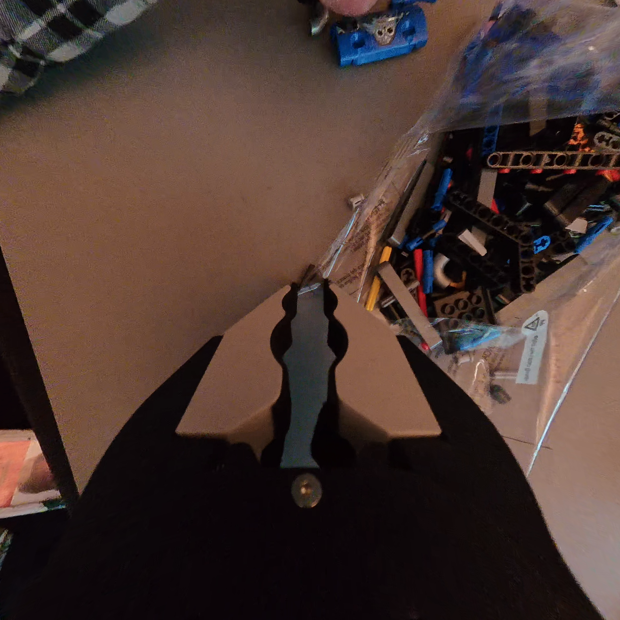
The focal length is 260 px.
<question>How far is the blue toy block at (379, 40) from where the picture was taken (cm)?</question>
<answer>roughly 16.1 cm</answer>
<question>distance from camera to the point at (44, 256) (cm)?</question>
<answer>roughly 15.7 cm</answer>
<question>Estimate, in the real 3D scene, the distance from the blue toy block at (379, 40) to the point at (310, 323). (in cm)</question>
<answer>roughly 18.0 cm</answer>
